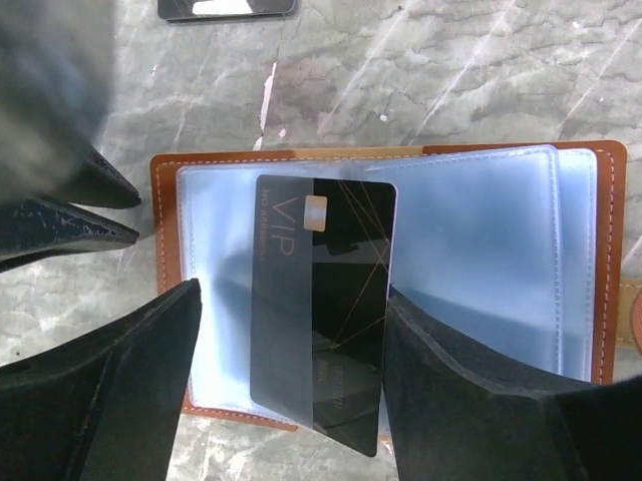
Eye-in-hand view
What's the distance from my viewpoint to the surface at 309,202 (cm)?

roughly 14.0 cm

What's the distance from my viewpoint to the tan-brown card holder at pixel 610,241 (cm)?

roughly 14.0 cm

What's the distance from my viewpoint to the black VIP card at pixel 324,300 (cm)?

roughly 14.2 cm

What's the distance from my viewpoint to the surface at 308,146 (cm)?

roughly 15.8 cm

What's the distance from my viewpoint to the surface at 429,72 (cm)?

roughly 14.7 cm

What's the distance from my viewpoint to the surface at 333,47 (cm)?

roughly 15.3 cm

